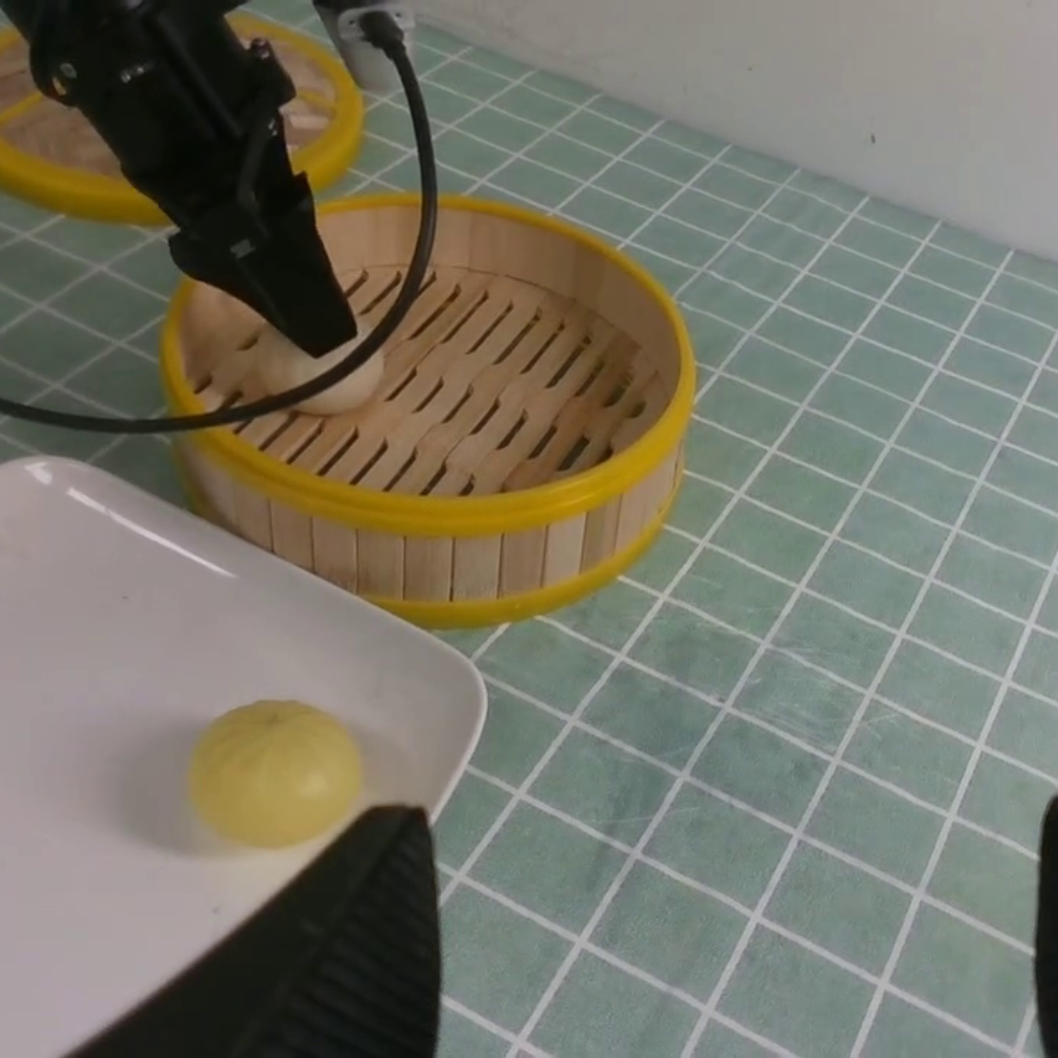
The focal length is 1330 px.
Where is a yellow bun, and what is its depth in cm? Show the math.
Position in the image: (276, 773)
Endpoints: (190, 773), (362, 773)
Size in the image = 362 - 190 = 172 px
True size ~ 5.5 cm
Distance = focal length * true size / size in the image = 1330 * 5.5 / 172 = 42.5 cm
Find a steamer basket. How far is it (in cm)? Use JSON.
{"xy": [413, 531], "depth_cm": 50.7}
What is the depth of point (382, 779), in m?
0.482
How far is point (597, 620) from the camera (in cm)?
56.2
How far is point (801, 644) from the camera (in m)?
0.570
